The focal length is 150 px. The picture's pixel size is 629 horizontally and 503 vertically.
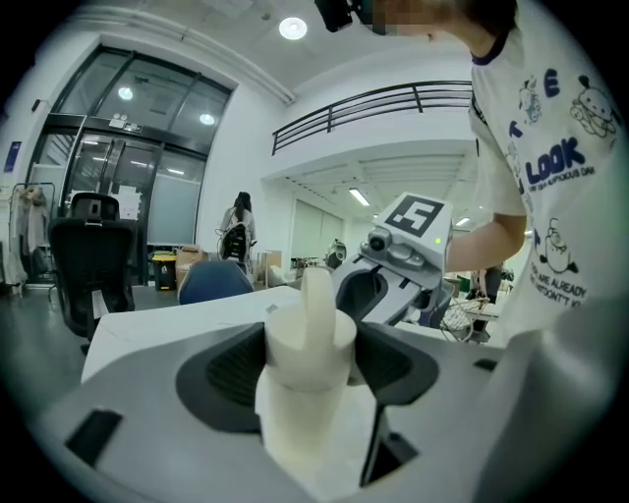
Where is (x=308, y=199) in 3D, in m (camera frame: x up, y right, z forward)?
(1.581, -0.130, 4.381)

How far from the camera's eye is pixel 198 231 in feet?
7.361

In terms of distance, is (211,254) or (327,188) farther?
(327,188)

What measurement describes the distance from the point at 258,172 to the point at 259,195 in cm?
54.4

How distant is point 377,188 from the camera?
11.311ft

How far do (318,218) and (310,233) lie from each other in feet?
2.238

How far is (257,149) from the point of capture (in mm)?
2822

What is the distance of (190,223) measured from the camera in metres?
2.256

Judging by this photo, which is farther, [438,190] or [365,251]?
[438,190]

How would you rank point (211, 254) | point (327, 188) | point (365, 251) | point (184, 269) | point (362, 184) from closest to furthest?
point (365, 251) < point (184, 269) < point (211, 254) < point (362, 184) < point (327, 188)

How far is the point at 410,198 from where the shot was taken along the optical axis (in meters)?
0.151

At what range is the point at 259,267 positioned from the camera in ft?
10.309

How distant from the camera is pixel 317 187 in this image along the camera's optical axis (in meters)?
4.004

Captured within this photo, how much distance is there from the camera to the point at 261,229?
3.234 meters

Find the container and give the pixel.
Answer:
(306, 345)

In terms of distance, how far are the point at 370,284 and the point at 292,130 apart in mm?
3815

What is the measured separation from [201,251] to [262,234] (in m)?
1.447

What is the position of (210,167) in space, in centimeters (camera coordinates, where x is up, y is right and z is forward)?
(156.1, -188.3, 220.5)
